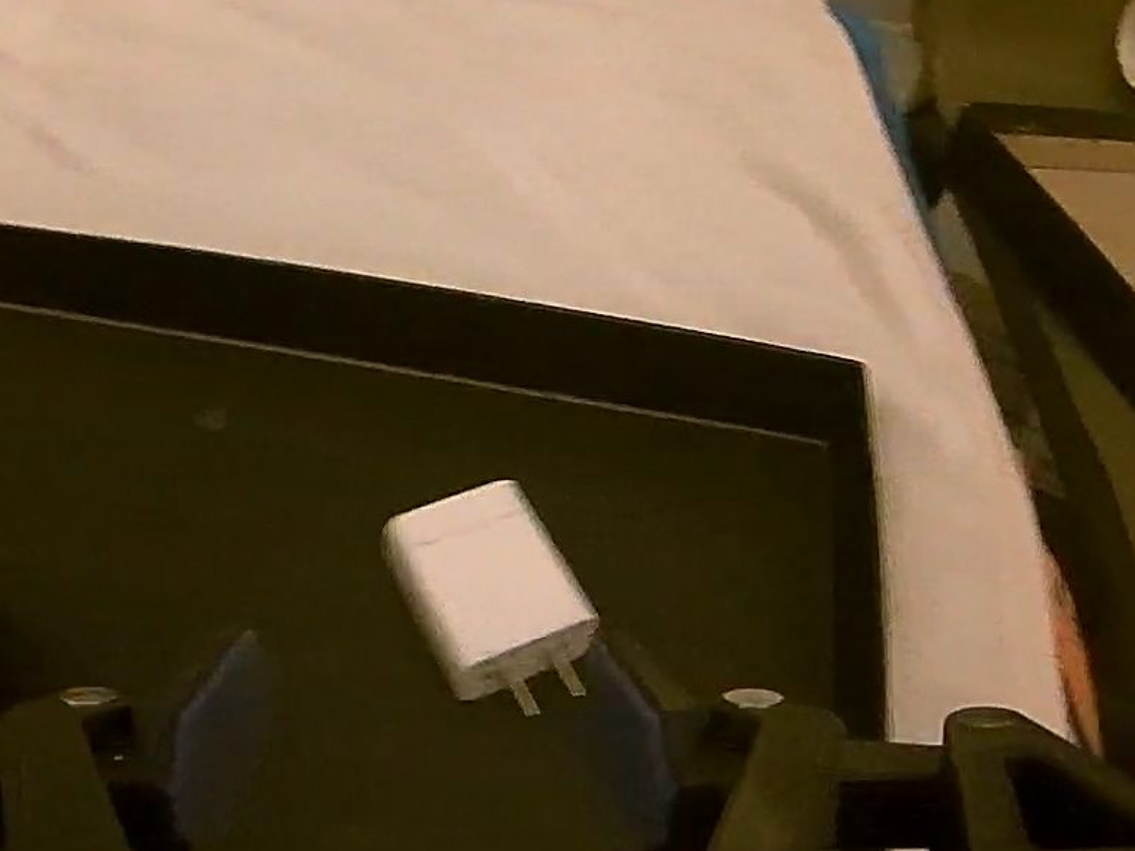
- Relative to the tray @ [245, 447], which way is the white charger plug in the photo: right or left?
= right
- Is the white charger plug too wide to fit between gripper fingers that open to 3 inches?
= no
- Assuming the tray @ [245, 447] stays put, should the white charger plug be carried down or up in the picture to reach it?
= up
